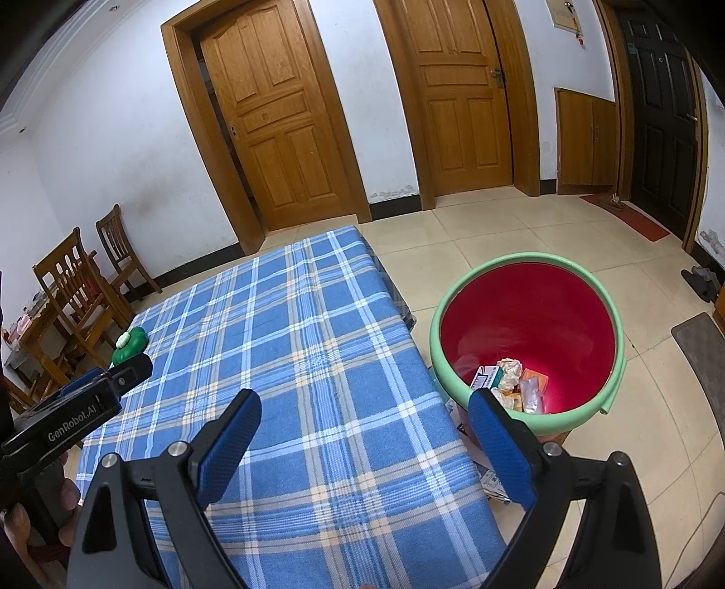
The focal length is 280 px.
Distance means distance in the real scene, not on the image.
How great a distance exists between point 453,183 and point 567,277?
1912 mm

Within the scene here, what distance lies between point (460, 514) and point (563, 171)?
7.904 feet

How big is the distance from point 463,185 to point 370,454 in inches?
86.48

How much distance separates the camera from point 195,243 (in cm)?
187.0

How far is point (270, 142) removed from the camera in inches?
66.24

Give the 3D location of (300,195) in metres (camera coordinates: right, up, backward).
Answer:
(-0.490, 0.924, -1.980)

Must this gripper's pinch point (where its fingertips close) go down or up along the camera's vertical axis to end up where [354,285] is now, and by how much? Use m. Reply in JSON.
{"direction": "up", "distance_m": 0.076}

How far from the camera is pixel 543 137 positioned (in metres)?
1.397

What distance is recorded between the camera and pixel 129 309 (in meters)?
1.659

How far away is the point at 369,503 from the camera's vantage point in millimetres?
165

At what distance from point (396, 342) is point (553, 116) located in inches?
87.42

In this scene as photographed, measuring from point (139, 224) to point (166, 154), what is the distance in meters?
0.667

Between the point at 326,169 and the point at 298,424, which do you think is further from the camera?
the point at 326,169

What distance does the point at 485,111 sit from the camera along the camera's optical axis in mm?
1516

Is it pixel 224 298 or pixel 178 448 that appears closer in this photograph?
pixel 178 448

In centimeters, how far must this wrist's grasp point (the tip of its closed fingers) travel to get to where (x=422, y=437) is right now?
9.8

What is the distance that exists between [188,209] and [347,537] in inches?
87.35

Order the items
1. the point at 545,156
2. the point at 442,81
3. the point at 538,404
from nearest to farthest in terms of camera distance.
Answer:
the point at 538,404 → the point at 442,81 → the point at 545,156

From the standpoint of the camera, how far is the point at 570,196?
1626 millimetres

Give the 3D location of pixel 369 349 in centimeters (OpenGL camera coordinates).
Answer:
(0.6, -3.4, -27.6)

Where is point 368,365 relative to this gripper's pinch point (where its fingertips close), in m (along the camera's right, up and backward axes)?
(0.004, -0.011, -0.132)

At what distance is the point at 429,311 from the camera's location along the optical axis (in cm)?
110.4

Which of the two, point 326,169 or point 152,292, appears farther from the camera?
point 152,292

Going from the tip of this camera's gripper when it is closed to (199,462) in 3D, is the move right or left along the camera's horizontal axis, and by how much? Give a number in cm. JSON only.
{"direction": "left", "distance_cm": 4.8}

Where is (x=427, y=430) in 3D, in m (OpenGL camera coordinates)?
(0.049, -0.089, -0.198)

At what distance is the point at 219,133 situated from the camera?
1.486 m

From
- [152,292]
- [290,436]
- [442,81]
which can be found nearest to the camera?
[290,436]
